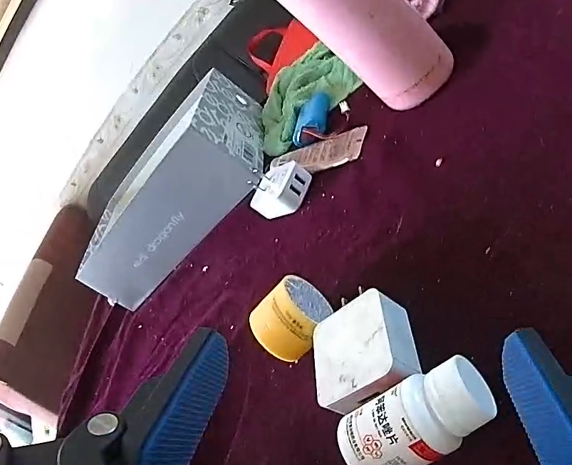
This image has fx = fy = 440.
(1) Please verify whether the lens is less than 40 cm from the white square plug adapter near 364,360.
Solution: yes
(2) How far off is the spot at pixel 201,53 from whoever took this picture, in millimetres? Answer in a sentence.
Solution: The estimated depth of the spot at pixel 201,53 from the camera is 1386 mm.
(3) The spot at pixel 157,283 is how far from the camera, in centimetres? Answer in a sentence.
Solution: The distance between the lens and the spot at pixel 157,283 is 52.9 cm.
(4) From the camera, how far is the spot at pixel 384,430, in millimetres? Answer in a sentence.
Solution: From the lens, the spot at pixel 384,430 is about 141 mm away.
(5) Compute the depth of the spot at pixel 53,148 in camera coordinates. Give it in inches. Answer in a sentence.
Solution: The camera sees the spot at pixel 53,148 at a depth of 69.7 in.
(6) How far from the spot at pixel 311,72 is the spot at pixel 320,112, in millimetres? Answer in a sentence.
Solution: Going straight from the spot at pixel 320,112 to the spot at pixel 311,72 covers 85 mm.
